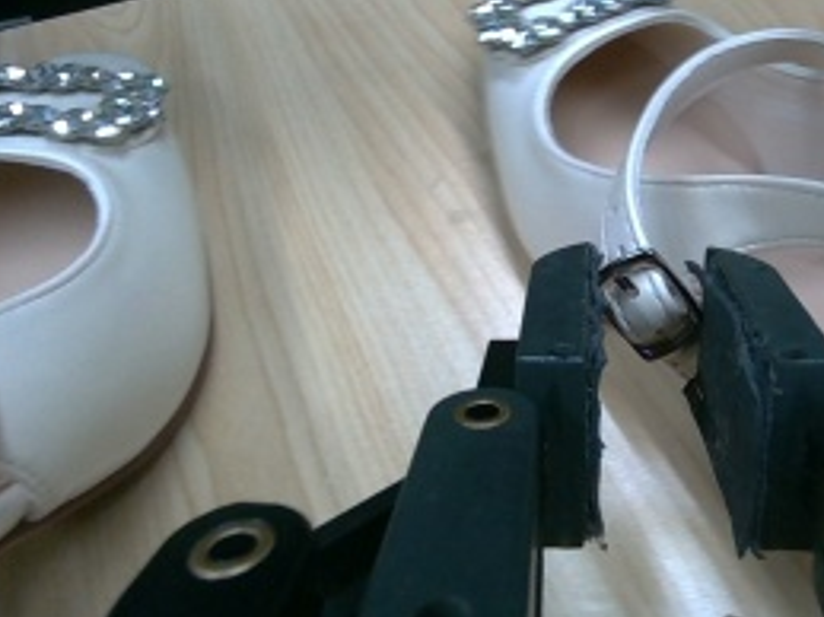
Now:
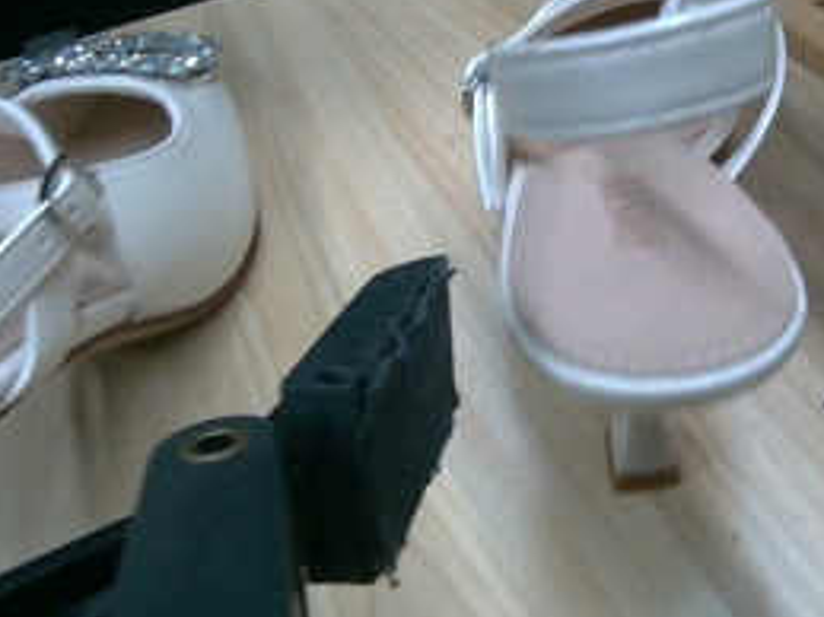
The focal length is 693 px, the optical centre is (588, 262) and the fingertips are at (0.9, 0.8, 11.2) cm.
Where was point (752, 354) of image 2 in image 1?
out of view
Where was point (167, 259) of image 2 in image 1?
[76, 428]
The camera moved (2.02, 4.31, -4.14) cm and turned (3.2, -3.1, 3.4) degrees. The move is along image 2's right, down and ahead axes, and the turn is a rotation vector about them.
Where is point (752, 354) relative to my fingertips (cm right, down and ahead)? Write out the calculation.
In image 1: out of view, so can't triangulate
Depth ≈ 8.7 cm
Right of the camera = (x − centre x) × depth / focal length = (752 − 588) × 8.7 / 693 = 2.1 cm
Down from the camera = (y − centre y) × depth / focal length = (354 − 262) × 8.7 / 693 = 1.2 cm
From the fingertips = (right, down, depth) − fingertips = (2.1, 1.2, 8.7) − (0.9, 0.8, 11.2) = (1.2, 0.4, -2.5) cm
Between the fingers? yes
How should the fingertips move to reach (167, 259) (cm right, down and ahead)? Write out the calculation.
In image 1: (76, 428)
Lens distortion: small
Corrected for the turn = (76, 428) rotated by (-3.2, 3.1, -3.4) degrees = (136, 491)
Disparity in y = 491 − 259 = 232 px
Pixels from centre = 491 − 262 = 229 px
Depth = (focal length × move down − pixels from centre × move ahead) / disparity = (693 × 4.31 − 229 × (-4.14)) / 232 = (2986.83 − (-948.06)) / 232 = 3934.89 / 232 = 17.0 cm
Right of the camera = (x − centre x) × depth / focal length = (167 − 588) × 17.0 / 693 = -10.3 cm
Down from the camera = (y − centre y) × depth / focal length = (259 − 262) × 17.0 / 693 = -0.1 cm
From the fingertips = (right, down, depth) − fingertips = (-10.3, -0.1, 17.0) − (0.9, 0.8, 11.2) = (-11.2, -0.9, 5.8) cm
Between the fingers? no
